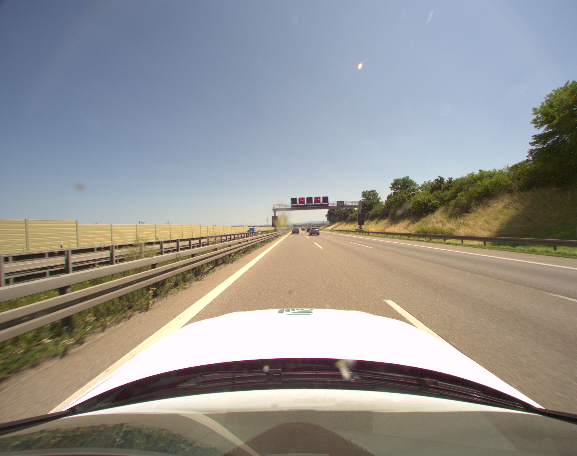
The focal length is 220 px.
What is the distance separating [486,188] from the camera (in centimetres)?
2441

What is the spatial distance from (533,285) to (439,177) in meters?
35.8

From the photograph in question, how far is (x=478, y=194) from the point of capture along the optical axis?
86.1 feet

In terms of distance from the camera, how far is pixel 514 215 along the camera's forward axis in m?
18.6

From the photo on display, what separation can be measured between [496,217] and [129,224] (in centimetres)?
4897

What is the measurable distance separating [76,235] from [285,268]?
33.4m

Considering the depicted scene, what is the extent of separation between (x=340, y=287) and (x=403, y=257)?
6.57m

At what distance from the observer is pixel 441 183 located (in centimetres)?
3515

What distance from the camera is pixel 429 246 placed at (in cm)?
1561

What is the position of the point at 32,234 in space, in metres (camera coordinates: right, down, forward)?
(-27.49, 0.80, 22.84)

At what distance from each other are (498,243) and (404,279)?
1585 cm

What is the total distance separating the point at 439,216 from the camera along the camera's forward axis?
27227 millimetres

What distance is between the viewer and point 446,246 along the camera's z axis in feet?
50.0

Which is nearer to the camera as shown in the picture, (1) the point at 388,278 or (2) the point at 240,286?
(2) the point at 240,286

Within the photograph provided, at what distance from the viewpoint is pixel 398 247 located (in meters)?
15.2

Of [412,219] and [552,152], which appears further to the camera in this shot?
[412,219]

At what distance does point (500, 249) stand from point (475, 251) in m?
2.63

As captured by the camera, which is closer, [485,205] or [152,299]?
[152,299]

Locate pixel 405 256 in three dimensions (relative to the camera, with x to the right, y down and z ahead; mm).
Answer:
(5609, 1449, 10731)

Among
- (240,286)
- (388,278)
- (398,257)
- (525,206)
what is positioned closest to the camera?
(240,286)

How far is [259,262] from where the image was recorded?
960cm

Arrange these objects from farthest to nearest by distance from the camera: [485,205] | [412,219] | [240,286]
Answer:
[412,219] → [485,205] → [240,286]

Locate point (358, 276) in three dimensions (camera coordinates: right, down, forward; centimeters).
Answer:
(201, 150, 659)
